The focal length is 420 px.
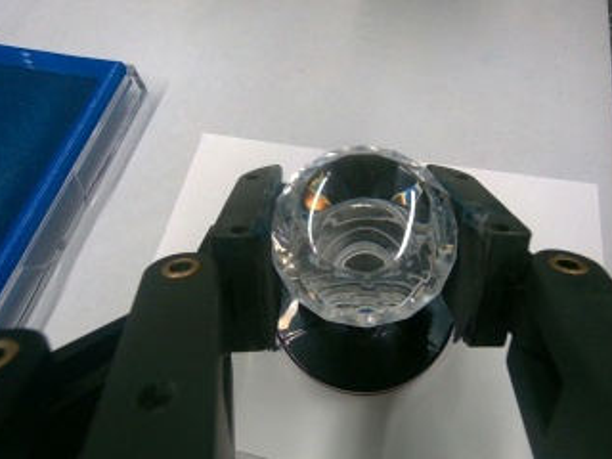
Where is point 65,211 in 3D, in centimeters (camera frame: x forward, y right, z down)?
(14.9, -8.3, -0.6)

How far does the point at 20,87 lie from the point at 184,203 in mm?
82

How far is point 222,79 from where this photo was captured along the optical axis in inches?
7.02

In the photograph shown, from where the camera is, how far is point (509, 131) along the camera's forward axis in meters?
0.153

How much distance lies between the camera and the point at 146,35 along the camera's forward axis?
7.63 inches

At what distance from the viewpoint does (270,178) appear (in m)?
0.105

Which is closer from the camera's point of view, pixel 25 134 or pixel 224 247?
pixel 224 247

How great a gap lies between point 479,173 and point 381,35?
0.078 meters

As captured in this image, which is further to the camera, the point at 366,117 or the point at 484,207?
the point at 366,117

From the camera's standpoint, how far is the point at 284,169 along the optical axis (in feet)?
0.511

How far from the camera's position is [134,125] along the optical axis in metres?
0.172

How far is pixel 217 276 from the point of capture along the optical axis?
0.254 feet

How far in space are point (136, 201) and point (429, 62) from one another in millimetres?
129

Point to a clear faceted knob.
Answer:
(364, 234)

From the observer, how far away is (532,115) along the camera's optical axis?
15.5 cm

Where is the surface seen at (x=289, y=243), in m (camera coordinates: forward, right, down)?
(0.092, -0.003, 0.003)

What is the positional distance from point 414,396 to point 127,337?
0.088 m

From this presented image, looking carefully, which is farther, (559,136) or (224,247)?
(559,136)
